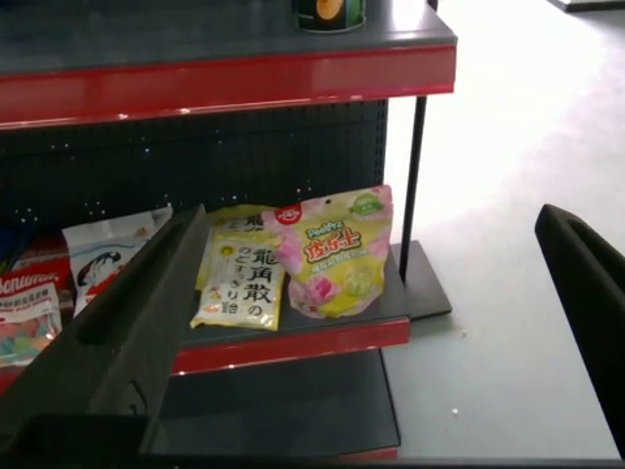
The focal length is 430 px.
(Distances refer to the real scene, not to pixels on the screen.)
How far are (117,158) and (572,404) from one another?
126.6 centimetres

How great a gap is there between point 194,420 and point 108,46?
829 millimetres

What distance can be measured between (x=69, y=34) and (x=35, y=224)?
55.0cm

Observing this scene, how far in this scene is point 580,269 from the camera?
0.101m

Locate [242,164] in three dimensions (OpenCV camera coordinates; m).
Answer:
(-0.125, -0.126, 0.789)

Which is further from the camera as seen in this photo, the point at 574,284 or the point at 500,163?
the point at 500,163

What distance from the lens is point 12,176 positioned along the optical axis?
76.3 centimetres

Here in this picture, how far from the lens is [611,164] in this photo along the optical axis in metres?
1.741

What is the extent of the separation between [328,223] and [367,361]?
1.878 ft

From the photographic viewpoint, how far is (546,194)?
163.5 centimetres

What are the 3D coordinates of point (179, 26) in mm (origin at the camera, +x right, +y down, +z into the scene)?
(-123, -193, 404)

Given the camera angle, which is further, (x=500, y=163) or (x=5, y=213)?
(x=500, y=163)

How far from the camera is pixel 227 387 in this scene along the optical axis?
1006 millimetres

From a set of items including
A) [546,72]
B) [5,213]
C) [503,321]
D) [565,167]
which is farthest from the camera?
[546,72]

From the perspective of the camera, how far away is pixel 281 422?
954mm

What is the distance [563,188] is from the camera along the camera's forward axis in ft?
5.441

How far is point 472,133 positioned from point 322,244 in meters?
1.547

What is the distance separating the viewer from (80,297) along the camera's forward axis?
0.677 metres

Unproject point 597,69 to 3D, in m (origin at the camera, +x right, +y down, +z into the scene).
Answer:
(1.525, -0.882, 2.186)

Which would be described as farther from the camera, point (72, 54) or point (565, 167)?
point (565, 167)

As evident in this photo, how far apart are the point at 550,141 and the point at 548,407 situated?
121.2 centimetres

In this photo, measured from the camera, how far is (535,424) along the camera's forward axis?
110.0cm

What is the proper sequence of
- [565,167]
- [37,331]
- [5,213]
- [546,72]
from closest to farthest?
1. [37,331]
2. [5,213]
3. [565,167]
4. [546,72]
